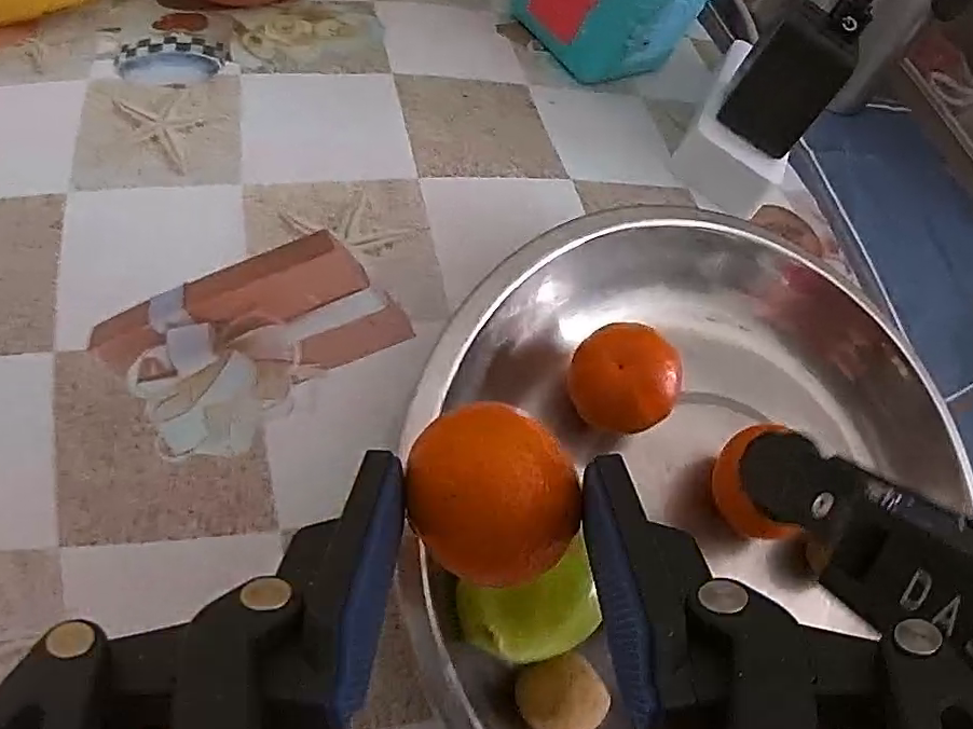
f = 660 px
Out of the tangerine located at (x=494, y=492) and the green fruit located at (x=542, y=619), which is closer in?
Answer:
the tangerine
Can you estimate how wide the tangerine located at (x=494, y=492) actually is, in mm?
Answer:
31 millimetres
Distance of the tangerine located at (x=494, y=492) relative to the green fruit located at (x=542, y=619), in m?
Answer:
0.060 metres
